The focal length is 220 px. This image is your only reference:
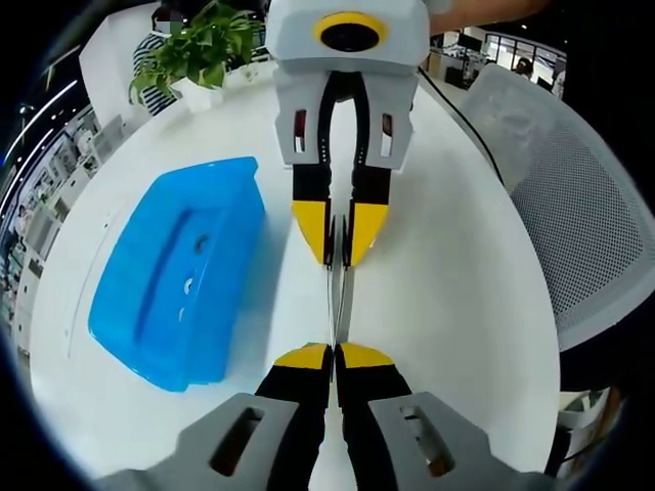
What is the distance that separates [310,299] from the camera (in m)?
0.141

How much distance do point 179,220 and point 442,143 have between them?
1.131 feet

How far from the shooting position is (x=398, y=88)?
0.095m

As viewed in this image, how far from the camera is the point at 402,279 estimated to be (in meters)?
0.145

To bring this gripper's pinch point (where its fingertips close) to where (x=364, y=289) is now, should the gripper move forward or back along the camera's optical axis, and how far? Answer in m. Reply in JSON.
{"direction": "forward", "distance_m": 0.027}

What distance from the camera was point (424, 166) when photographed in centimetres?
21.8

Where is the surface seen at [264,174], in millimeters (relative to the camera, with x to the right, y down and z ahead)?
(-75, -80, 224)

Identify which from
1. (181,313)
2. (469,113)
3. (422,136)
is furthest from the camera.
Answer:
(469,113)

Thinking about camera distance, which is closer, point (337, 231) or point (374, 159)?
point (374, 159)

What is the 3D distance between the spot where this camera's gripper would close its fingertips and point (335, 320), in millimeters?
20

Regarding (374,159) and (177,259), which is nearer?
(374,159)

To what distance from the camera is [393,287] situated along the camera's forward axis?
0.465 ft

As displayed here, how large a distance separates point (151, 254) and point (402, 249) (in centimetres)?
22.5

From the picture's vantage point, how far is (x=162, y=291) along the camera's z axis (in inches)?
5.64

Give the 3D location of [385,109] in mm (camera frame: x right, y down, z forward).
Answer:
(30, -78, 103)

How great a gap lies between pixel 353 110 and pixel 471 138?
0.214 metres

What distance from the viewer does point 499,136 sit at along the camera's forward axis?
0.244 meters

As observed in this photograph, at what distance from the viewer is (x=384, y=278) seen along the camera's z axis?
0.480 ft

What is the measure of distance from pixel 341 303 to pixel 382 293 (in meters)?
0.028

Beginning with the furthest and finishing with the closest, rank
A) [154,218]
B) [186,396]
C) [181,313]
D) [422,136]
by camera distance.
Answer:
[422,136], [154,218], [181,313], [186,396]

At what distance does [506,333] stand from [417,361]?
3.03 inches

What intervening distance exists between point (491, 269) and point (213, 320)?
205mm

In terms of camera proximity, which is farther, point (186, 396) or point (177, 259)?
point (177, 259)

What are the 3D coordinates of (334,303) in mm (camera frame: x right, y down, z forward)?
(1, 37, 139)

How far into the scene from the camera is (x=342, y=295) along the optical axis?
141mm

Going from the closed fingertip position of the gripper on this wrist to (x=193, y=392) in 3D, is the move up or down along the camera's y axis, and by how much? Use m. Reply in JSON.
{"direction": "down", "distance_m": 0.043}

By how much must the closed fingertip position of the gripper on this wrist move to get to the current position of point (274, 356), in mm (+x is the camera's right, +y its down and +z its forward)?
(-39, 11, 4)
